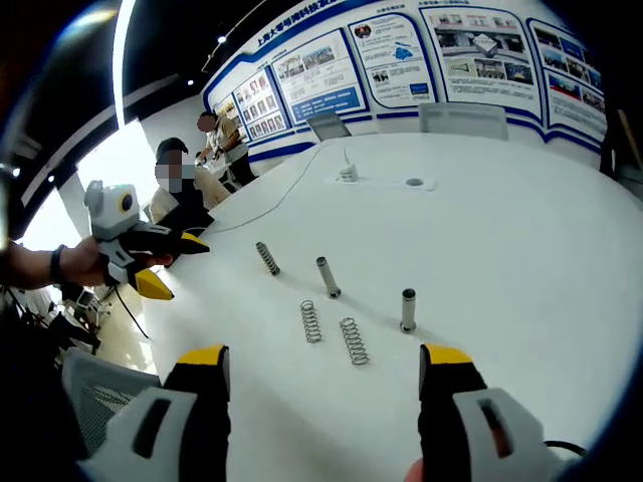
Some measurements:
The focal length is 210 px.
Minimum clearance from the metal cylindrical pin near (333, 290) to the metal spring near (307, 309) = 2.2 cm
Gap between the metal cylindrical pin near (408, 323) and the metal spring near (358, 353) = 4.1 cm
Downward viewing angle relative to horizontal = 34 degrees
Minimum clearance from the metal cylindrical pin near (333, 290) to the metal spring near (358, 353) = 3.7 cm
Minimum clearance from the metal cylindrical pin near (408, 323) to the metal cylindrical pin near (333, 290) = 8.3 cm
